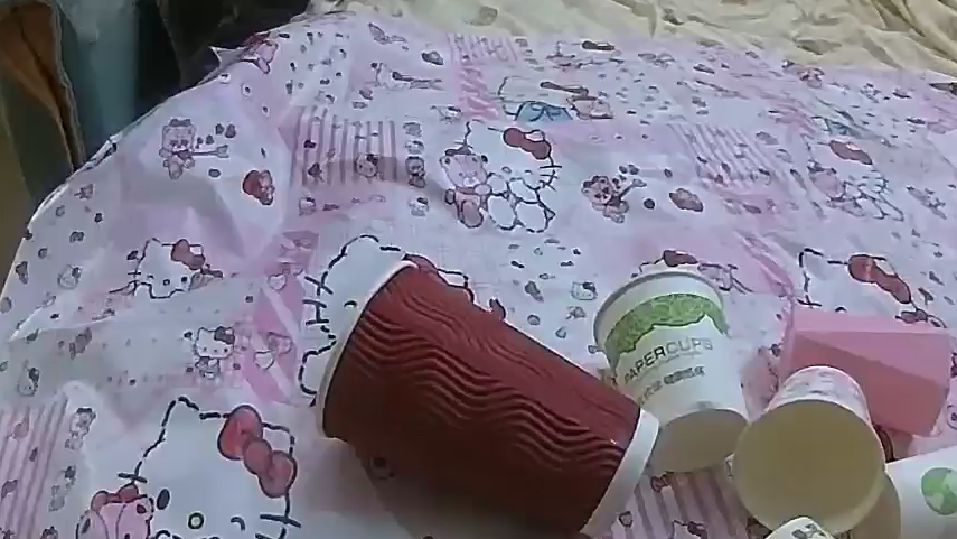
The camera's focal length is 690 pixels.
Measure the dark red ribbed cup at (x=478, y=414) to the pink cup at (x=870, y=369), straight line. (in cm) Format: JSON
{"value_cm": 22.1}

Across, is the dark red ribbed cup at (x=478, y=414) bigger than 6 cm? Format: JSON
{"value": true}

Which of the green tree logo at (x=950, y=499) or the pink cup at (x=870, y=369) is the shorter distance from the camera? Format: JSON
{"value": "green tree logo"}

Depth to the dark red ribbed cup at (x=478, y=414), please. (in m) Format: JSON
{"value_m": 0.266}

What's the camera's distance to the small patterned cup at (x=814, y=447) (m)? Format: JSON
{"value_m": 0.270}

